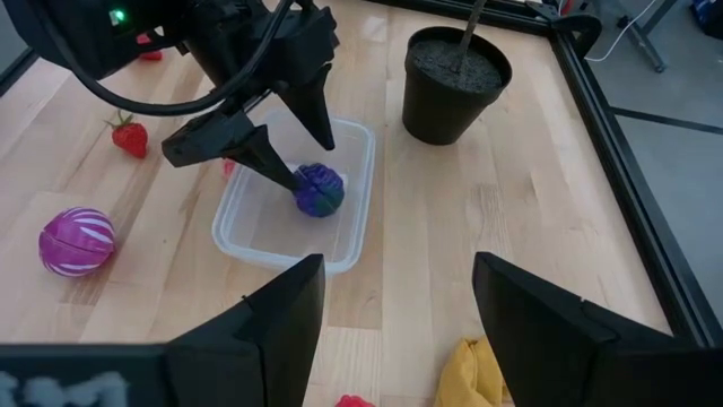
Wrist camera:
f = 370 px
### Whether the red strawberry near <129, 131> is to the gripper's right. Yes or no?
No

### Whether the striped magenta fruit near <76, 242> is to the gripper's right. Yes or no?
No

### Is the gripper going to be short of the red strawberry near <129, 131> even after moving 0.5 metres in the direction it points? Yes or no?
No

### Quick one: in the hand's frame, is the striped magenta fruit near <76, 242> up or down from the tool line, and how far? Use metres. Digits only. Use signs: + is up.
-0.067

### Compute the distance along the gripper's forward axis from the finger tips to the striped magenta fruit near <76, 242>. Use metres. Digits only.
0.150

